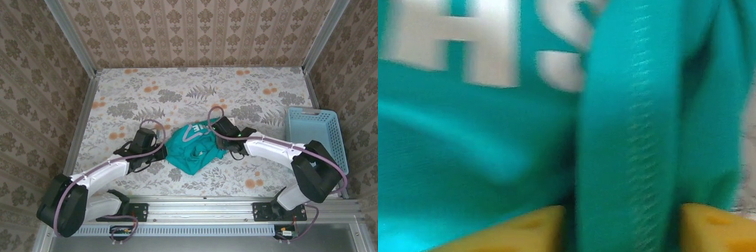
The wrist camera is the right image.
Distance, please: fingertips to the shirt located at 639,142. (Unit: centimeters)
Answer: 2.4 centimeters
